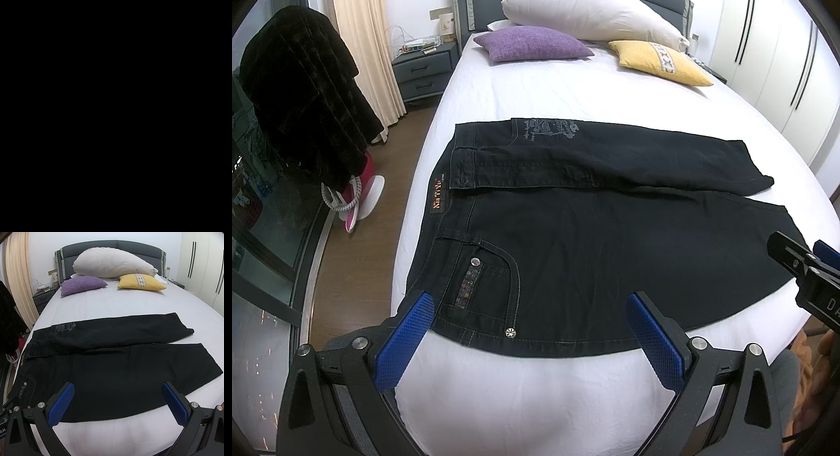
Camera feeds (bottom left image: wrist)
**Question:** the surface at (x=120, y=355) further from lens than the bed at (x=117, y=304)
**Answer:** no

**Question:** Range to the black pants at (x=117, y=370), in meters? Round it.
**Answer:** 0.28 m

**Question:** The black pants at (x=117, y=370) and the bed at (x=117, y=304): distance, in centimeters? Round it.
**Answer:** 46 cm

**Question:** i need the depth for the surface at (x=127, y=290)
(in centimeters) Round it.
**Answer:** 83 cm

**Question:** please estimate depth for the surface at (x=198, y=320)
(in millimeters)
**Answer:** 523 mm

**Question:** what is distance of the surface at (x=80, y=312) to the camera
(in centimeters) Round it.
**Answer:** 57 cm

